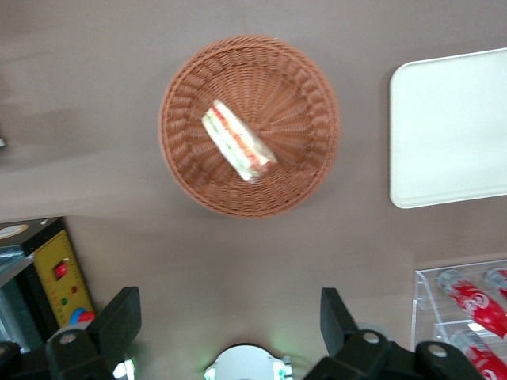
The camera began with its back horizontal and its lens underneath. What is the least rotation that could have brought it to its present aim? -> 18°
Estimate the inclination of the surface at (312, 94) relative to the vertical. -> 27°
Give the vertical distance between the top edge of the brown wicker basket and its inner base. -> 2.1 inches
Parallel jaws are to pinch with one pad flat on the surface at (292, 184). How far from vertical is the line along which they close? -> 54°
